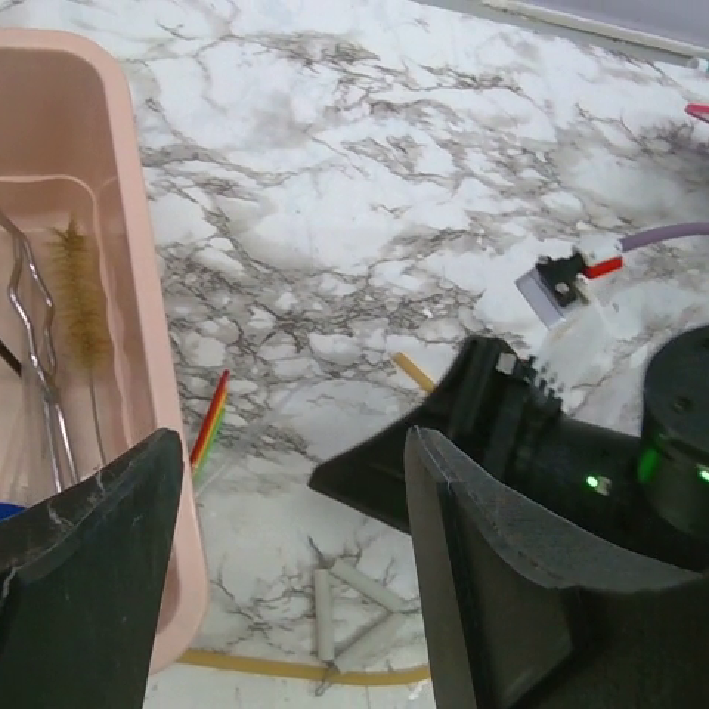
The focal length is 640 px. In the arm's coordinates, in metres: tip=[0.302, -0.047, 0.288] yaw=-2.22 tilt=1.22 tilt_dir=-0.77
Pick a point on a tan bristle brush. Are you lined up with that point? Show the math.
Tan bristle brush: at (76, 269)
Going straight down, the gripper lands at: (174, 528)
Gap right in the picture ≈ -0.072 m
Gap up in the picture ≈ 0.143 m
Picture right, in the arm's axes = (cos(yaw), sin(yaw)) = (cos(-2.22), sin(-2.22)) = (-0.605, -0.797)
Picture up, in the arm's axes = (-sin(yaw), cos(yaw)) = (0.797, -0.605)
Move = gap right × picture right + gap up × picture up = -0.072 × (-0.605, -0.797) + 0.143 × (0.797, -0.605) = (0.158, -0.029) m
Goal = tip + move = (0.302, -0.047) + (0.158, -0.029) = (0.460, -0.076) m
Length of the move = √(0.158² + (-0.029)²) = 0.161 m
Lined up (within 0.02 m)? 0.161 ≥ 0.02, so no
